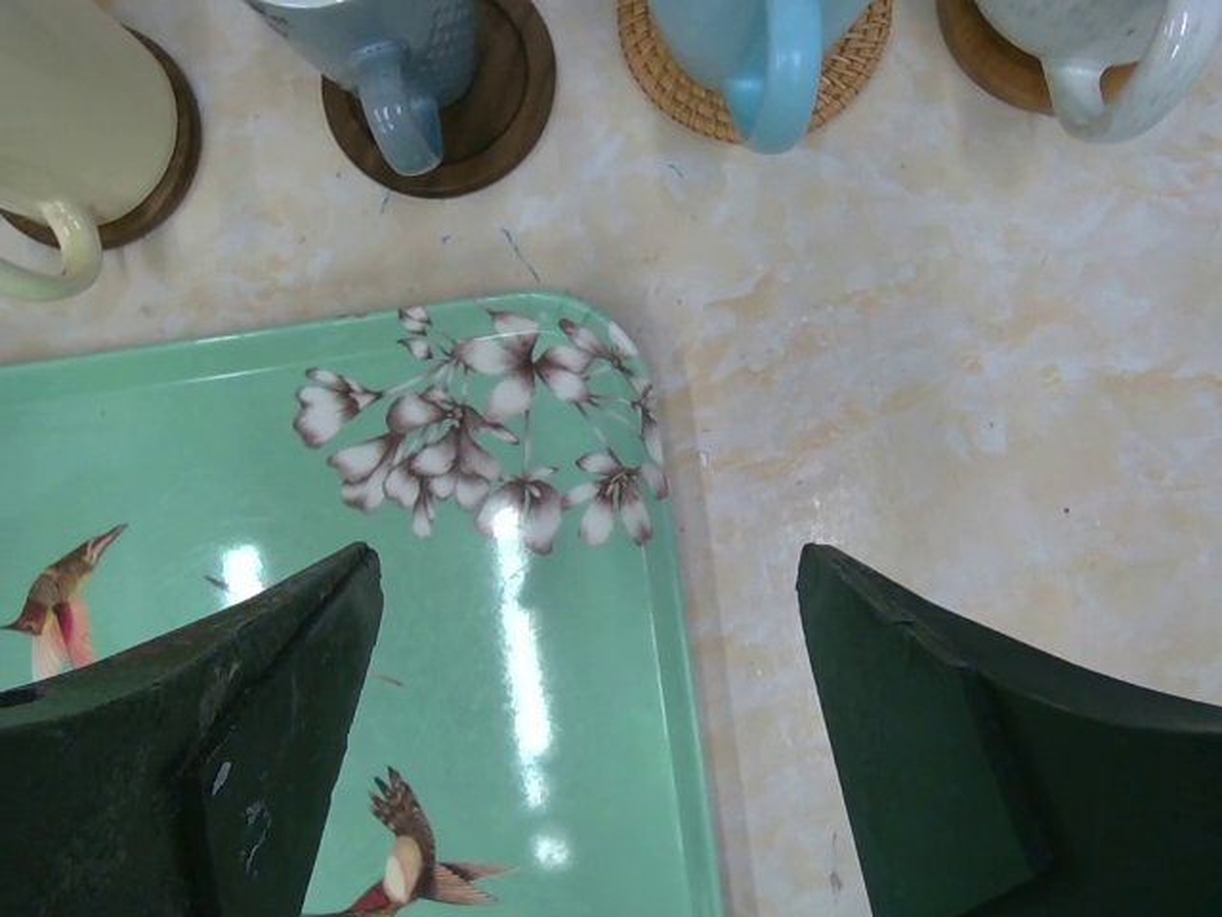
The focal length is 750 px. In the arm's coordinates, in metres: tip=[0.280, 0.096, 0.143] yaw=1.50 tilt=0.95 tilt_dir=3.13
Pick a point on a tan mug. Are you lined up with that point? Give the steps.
Tan mug: at (86, 96)
Where the gripper would land if lowered straight down: (625, 546)
Offset right in the picture ≈ -0.173 m
Offset up in the picture ≈ 0.146 m
Picture right, in the arm's axes = (cos(yaw), sin(yaw)) = (cos(1.50), sin(1.50)) = (0.071, 0.997)
Picture up, in the arm's axes = (-sin(yaw), cos(yaw)) = (-0.997, 0.071)
Move = offset right × picture right + offset up × picture up = -0.173 × (0.071, 0.997) + 0.146 × (-0.997, 0.071) = (-0.158, -0.162) m
Target = tip + move = (0.280, 0.096) + (-0.158, -0.162) = (0.122, -0.066) m
Length of the move = √((-0.158)² + (-0.162)²) = 0.226 m
Lined up (within 0.02 m)? 0.226 ≥ 0.02, so no
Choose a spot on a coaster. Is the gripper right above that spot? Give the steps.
Coaster: at (850, 62)
Where the gripper would land if lowered straight down: (625, 546)
Offset right in the picture ≈ 0.083 m
Offset up in the picture ≈ 0.176 m
Picture right, in the arm's axes = (cos(yaw), sin(yaw)) = (cos(1.50), sin(1.50)) = (0.071, 0.997)
Picture up, in the arm's axes = (-sin(yaw), cos(yaw)) = (-0.997, 0.071)
Move = offset right × picture right + offset up × picture up = 0.083 × (0.071, 0.997) + 0.176 × (-0.997, 0.071) = (-0.170, 0.095) m
Target = tip + move = (0.280, 0.096) + (-0.170, 0.095) = (0.110, 0.191) m
Length of the move = √((-0.170)² + 0.095²) = 0.195 m
Lined up (within 0.02 m)? 0.195 ≥ 0.02, so no
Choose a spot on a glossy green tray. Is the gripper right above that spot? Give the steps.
Glossy green tray: at (478, 440)
Where the gripper would land if lowered straight down: (625, 546)
Offset right in the picture ≈ -0.054 m
Offset up in the picture ≈ 0.039 m
Picture right, in the arm's axes = (cos(yaw), sin(yaw)) = (cos(1.50), sin(1.50)) = (0.071, 0.997)
Picture up, in the arm's axes = (-sin(yaw), cos(yaw)) = (-0.997, 0.071)
Move = offset right × picture right + offset up × picture up = -0.054 × (0.071, 0.997) + 0.039 × (-0.997, 0.071) = (-0.043, -0.051) m
Target = tip + move = (0.280, 0.096) + (-0.043, -0.051) = (0.237, 0.045) m
Length of the move = √((-0.043)² + (-0.051)²) = 0.067 m
Lined up (within 0.02 m)? 0.067 ≥ 0.02, so no
